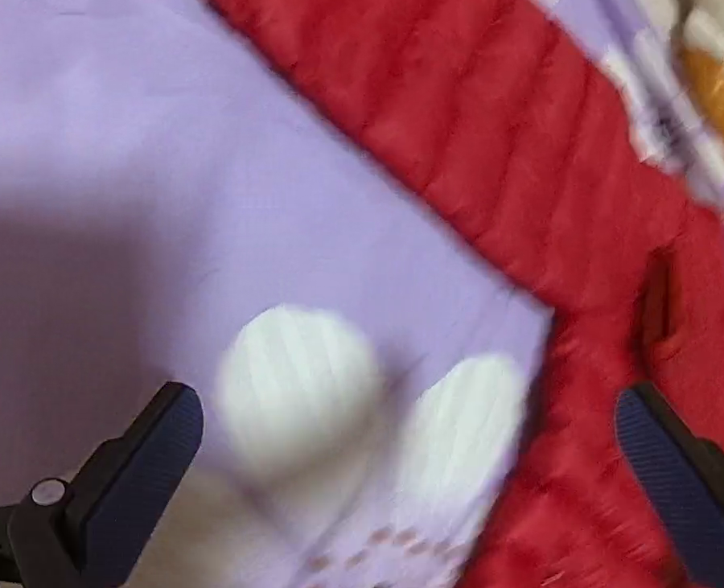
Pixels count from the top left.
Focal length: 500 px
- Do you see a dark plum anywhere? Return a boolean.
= false
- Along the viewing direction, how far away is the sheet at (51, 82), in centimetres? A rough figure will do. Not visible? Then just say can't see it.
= 12
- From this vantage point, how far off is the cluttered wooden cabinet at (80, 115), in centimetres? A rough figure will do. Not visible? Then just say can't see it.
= can't see it
